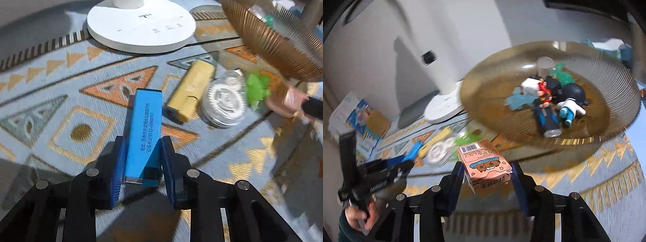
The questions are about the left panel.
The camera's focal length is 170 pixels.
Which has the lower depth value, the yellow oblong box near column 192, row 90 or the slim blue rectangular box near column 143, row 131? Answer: The slim blue rectangular box
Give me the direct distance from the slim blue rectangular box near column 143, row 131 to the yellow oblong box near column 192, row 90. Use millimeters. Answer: 62mm
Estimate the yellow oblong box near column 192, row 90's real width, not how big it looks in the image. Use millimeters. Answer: 24mm
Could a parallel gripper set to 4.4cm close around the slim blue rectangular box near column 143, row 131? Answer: Yes
